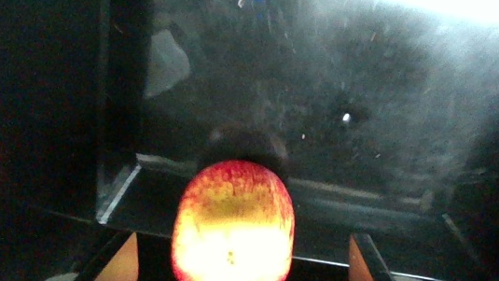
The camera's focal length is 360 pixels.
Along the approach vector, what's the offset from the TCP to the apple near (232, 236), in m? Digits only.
0.020
